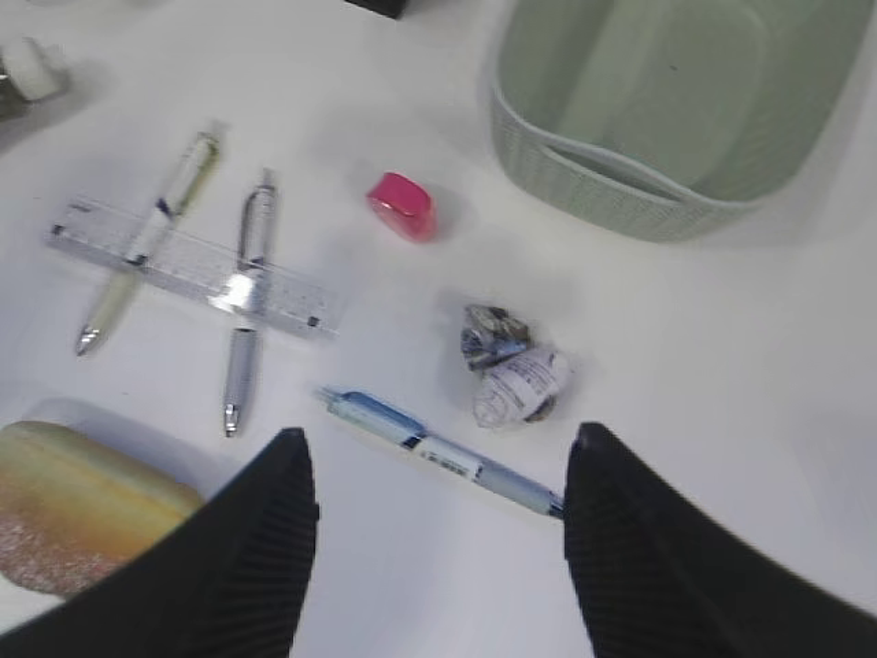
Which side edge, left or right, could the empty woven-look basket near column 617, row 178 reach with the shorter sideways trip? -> right
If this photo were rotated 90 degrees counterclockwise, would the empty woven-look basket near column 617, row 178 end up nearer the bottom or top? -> top
